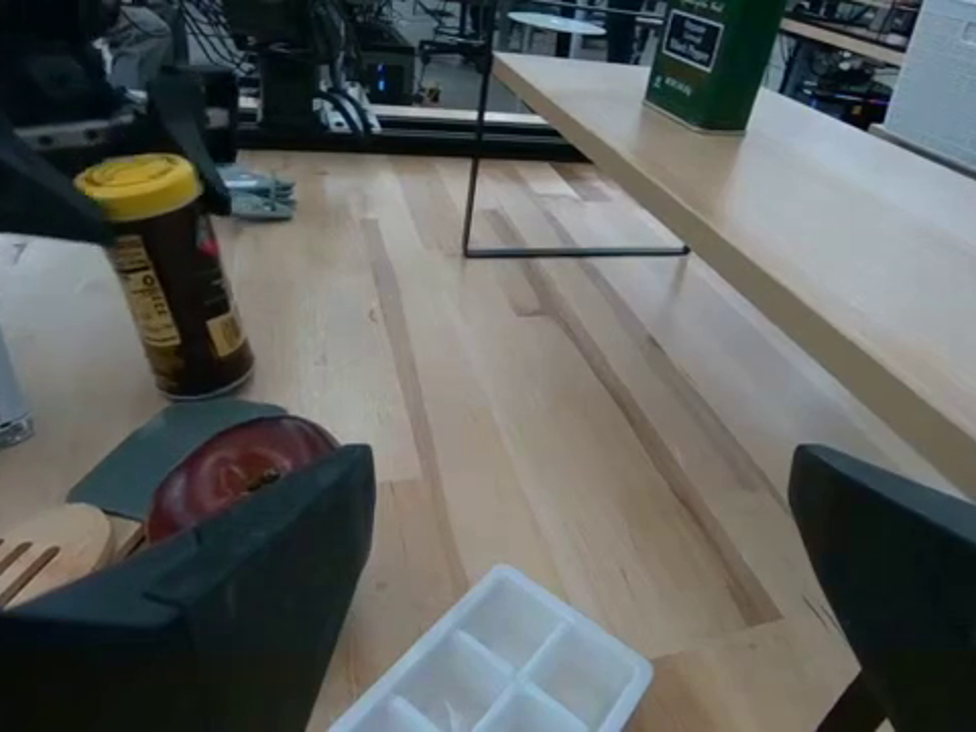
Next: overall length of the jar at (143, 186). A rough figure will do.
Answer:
Approx. 116 mm
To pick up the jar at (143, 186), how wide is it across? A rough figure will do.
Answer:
Approx. 43 mm
